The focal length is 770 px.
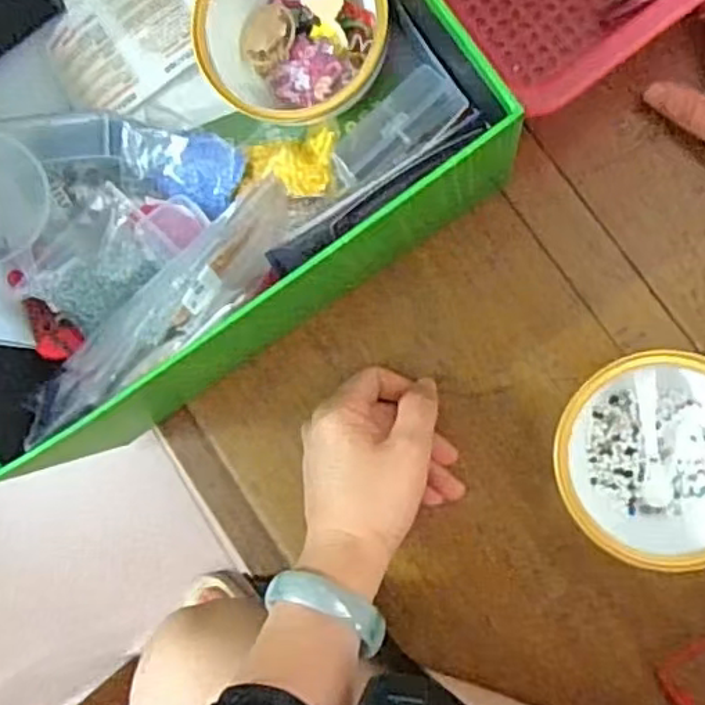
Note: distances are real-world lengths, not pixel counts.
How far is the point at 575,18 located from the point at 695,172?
4.29 inches

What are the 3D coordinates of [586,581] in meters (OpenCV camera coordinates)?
(0.127, 0.123, 0.427)

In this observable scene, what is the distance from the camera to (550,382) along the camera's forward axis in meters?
0.428

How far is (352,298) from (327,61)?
0.133m

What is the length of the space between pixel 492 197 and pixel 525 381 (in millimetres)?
104

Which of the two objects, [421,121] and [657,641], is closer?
[421,121]

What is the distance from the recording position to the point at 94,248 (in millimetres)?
416

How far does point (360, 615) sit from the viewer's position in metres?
0.362

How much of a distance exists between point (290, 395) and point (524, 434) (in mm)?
135

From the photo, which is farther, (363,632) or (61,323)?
(61,323)

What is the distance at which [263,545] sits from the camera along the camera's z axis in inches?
18.50

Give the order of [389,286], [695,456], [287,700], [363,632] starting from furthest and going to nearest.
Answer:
[389,286] → [695,456] → [363,632] → [287,700]

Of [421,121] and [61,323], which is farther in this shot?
[61,323]

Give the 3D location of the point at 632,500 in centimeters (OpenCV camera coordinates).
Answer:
(14.6, 7.7, 40.9)

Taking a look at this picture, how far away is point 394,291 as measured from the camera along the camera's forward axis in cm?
44.2

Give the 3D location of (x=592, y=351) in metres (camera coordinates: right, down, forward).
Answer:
(0.132, -0.001, 0.424)

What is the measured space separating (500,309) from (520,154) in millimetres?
87

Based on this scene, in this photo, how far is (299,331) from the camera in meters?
0.454

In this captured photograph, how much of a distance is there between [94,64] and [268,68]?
0.107m

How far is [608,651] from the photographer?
42.3 cm

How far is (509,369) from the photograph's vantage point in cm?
43.2

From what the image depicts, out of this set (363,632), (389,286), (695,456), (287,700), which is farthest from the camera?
(389,286)

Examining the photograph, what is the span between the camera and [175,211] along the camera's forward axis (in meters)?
0.410
